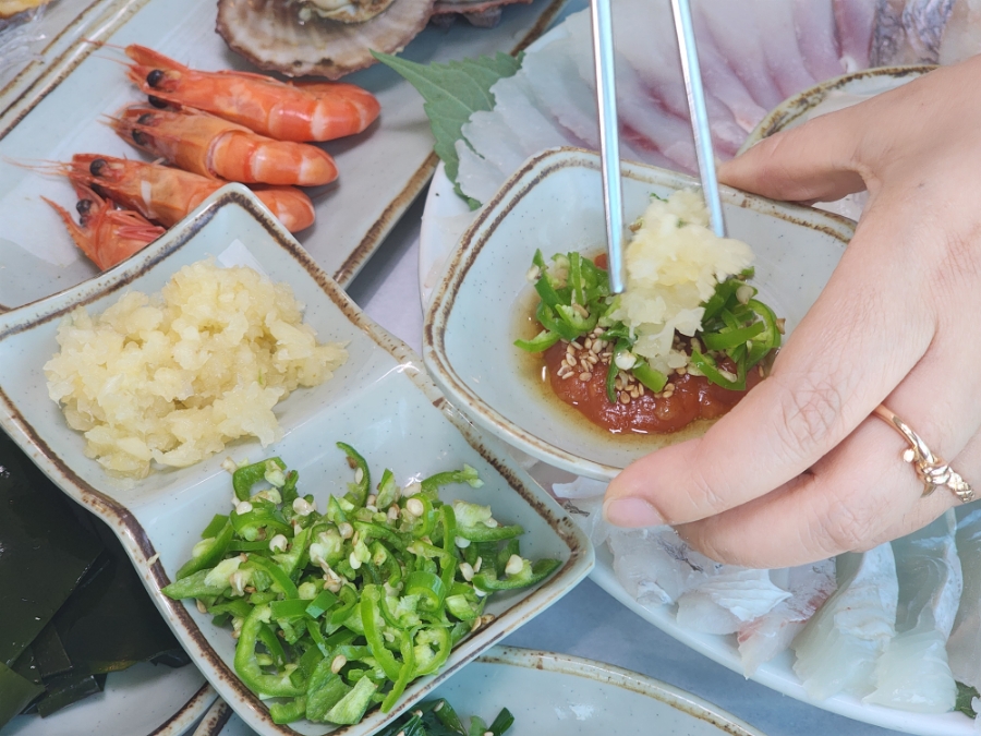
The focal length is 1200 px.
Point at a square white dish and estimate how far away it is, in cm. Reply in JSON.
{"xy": [564, 227], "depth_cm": 24.8}
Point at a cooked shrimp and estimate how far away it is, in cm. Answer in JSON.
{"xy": [257, 98], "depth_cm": 31.3}
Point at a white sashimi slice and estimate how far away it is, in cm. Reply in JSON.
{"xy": [921, 622], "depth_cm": 21.6}
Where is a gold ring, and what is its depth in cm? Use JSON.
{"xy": [927, 461], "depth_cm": 18.1}
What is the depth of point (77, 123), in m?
0.310
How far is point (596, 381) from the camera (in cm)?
23.1
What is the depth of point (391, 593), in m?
0.214
